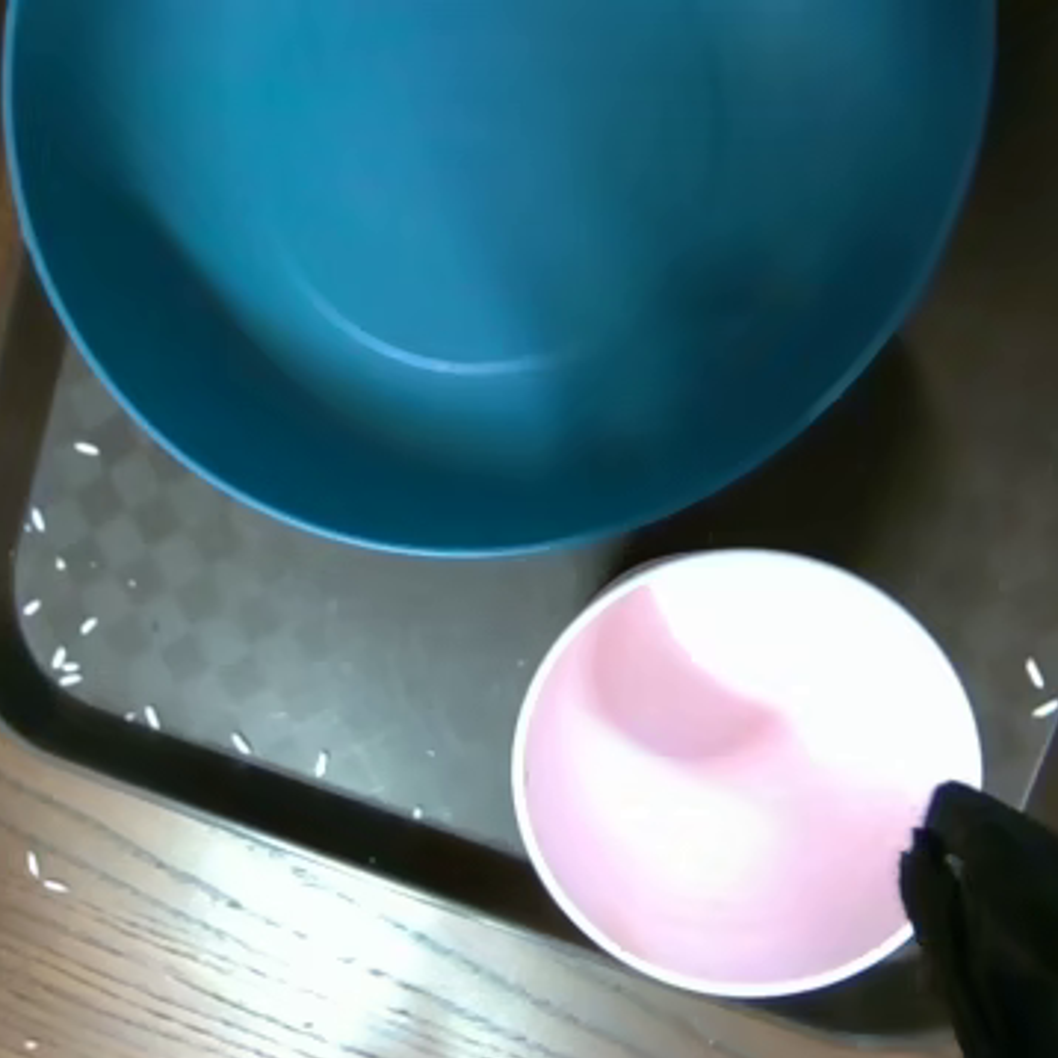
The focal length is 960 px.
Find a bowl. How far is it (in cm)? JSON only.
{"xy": [480, 252], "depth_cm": 24.3}
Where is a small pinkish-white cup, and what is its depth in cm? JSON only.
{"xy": [749, 725], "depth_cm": 23.8}
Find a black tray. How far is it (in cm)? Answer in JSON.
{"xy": [302, 645], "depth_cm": 26.0}
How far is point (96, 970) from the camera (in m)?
0.281
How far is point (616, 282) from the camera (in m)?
0.238
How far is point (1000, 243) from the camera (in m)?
0.225
